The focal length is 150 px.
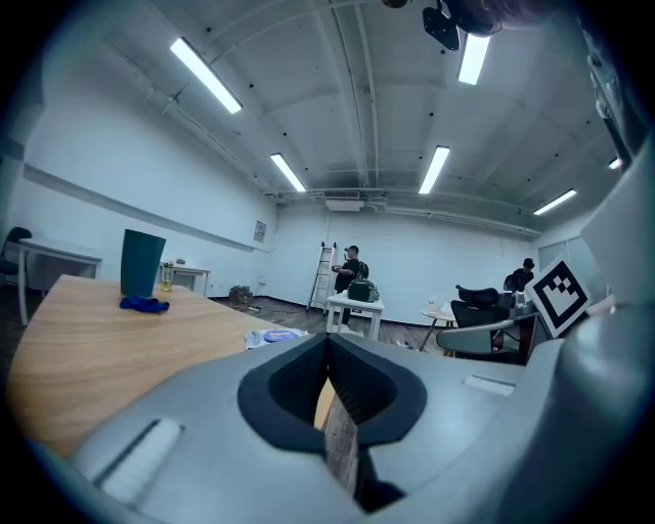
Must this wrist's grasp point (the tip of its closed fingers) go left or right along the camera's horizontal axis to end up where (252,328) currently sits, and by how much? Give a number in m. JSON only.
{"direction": "left", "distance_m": 0.287}

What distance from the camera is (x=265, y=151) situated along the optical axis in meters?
2.747

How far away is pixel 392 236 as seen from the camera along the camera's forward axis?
379.7 cm

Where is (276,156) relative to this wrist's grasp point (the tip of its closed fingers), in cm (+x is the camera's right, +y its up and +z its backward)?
(-81.5, 170.9, -210.0)

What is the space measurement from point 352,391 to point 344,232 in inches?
165.59

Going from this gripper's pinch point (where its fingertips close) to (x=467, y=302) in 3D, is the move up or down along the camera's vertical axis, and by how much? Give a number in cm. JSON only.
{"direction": "down", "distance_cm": 31.6}

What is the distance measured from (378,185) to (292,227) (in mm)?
2750

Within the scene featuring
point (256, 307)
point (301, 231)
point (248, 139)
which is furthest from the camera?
point (301, 231)

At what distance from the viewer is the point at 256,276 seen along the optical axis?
4228 mm

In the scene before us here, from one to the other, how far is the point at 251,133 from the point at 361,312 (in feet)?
14.805

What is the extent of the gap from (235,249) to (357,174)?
343.7 centimetres

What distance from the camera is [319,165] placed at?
3.219m

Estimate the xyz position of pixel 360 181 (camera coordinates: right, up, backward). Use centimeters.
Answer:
(86.3, 187.5, -357.5)

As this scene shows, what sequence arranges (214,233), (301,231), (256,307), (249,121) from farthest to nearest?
(301,231) > (256,307) > (214,233) > (249,121)

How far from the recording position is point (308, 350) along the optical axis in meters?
0.082

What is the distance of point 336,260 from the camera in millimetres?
4081

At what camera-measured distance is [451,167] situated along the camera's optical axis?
92.93 inches

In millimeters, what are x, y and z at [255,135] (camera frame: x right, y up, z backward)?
(-1307, 2247, -2275)

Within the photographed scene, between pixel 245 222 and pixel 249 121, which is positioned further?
pixel 245 222

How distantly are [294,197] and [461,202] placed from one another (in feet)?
14.691

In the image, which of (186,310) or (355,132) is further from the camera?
(355,132)

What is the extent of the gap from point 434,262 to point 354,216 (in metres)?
2.427

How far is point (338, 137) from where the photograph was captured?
237.0 centimetres

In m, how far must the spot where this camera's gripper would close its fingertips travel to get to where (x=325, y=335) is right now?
0.010

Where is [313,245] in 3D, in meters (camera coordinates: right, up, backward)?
(-0.352, 0.333, -4.350)

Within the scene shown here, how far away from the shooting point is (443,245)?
3.381 metres

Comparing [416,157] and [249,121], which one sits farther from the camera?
[416,157]
